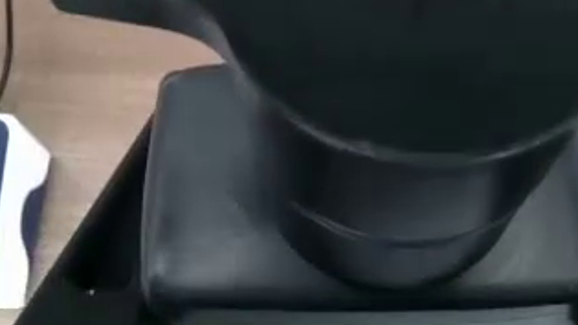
Operator: Point (61, 56) is how far from the camera?
Robot: 494mm
Operator: How far from the camera would you say point (30, 114) is?
Robot: 475mm
Operator: Compare point (577, 303) with point (39, 149): which one is closer to the camera?
Robot: Point (577, 303)
Operator: What's the range from the camera to point (107, 78)?
Robot: 489mm
